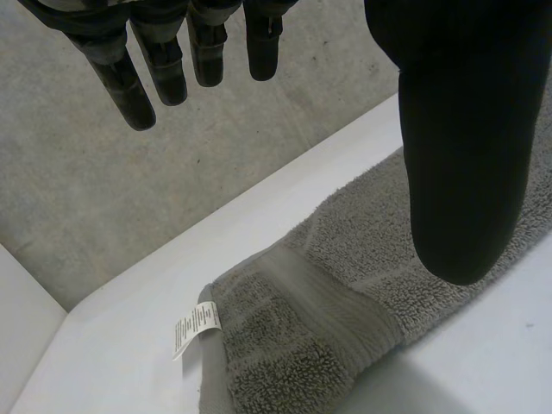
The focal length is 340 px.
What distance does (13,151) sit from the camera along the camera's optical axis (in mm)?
557

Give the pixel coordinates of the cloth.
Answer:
(302, 320)

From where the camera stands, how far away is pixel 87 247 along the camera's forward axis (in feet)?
2.025

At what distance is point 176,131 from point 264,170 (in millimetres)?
185

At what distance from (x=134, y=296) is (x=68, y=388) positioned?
0.150m

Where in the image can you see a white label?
[197,328]

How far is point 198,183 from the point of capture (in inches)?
25.81

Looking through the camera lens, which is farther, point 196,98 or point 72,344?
point 196,98

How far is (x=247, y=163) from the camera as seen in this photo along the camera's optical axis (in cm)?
67.7

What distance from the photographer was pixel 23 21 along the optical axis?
529 mm

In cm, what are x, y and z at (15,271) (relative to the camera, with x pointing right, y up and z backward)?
(-42.7, -10.1, -54.9)

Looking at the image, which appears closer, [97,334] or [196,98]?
[97,334]

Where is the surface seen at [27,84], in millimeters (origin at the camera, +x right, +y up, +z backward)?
(-406, 204, -546)

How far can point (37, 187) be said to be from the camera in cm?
57.7

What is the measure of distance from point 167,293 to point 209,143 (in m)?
0.323

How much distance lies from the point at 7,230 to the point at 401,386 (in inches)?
26.40

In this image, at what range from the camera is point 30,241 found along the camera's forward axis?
1.930 ft

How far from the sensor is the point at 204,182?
0.659 m
